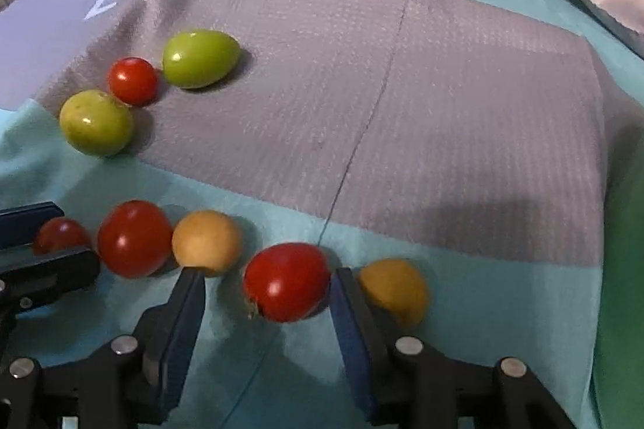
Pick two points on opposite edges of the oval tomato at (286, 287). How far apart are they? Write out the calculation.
Actual size ≈ 2.6 cm
Edges: (286, 242), (286, 322)
Apparent size = 322 − 242 = 80 px
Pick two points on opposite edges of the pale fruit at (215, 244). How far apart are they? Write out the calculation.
Actual size ≈ 2.6 cm
Edges: (173, 231), (241, 252)
Apparent size = √((241 − 173)² + (252 − 231)²) = 71 px
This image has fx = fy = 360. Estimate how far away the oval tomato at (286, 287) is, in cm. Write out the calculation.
Depth = focal length × actual size ÷ apparent size = 360 × 2.6 ÷ 80 = 11.7 cm
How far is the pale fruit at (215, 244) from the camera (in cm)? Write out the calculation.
Depth = focal length × actual size ÷ apparent size = 360 × 2.6 ÷ 71 = 13.2 cm
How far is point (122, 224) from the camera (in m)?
0.124
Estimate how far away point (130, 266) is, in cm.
12.2
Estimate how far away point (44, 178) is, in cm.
16.8
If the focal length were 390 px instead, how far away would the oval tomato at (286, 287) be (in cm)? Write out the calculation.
Depth = focal length × actual size ÷ apparent size = 390 × 2.6 ÷ 80 = 12.7 cm
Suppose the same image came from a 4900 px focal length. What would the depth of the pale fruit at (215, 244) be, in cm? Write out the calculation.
Depth = focal length × actual size ÷ apparent size = 4900 × 2.6 ÷ 71 = 179.4 cm
